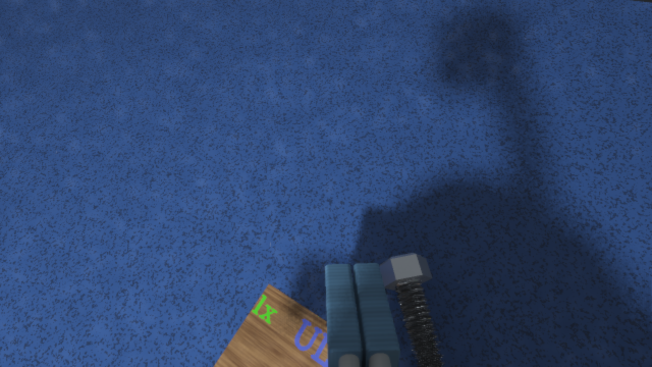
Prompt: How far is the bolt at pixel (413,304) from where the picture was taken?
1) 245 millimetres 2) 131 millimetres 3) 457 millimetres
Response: 2)

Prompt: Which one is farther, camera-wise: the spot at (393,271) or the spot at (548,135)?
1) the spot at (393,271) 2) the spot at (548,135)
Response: 2)

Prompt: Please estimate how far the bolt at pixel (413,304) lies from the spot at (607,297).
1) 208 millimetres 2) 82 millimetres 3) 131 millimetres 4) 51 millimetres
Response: 2)

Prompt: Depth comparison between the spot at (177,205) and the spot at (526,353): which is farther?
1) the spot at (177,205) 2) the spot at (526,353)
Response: 1)

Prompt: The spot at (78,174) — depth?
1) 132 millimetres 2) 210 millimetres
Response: 2)

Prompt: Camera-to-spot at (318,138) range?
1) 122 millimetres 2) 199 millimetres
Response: 2)

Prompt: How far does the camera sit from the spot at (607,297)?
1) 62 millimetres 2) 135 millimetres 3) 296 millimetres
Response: 2)

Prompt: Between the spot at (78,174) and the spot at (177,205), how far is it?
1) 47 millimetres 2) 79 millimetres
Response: 2)

